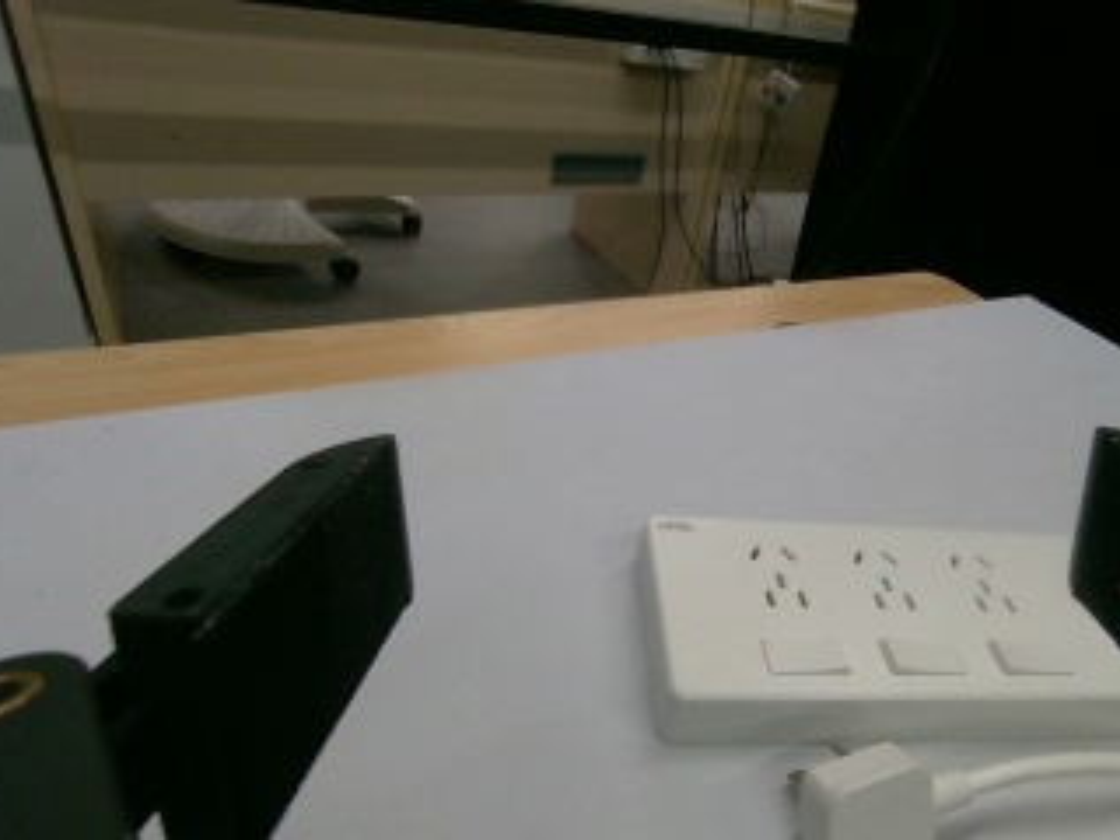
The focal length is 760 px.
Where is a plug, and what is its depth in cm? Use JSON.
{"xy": [866, 792], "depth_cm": 21.0}
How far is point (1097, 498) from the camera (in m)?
0.090
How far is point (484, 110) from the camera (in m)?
1.439
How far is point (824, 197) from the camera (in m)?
1.580
